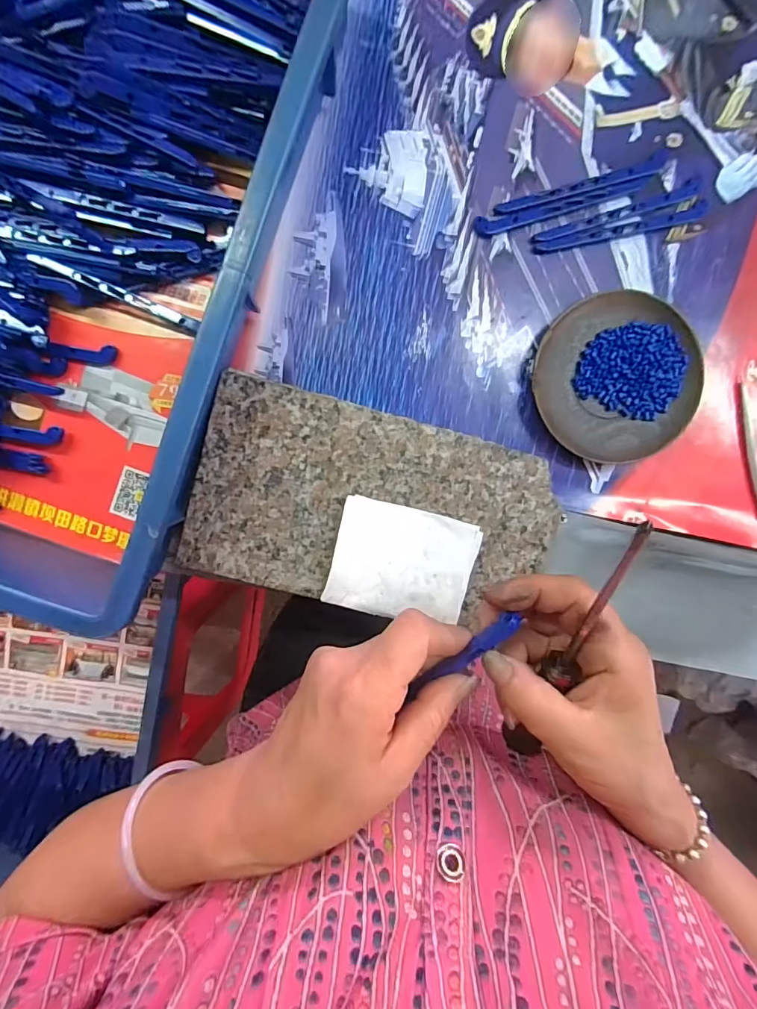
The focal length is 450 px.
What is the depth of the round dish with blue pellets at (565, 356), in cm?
31.4
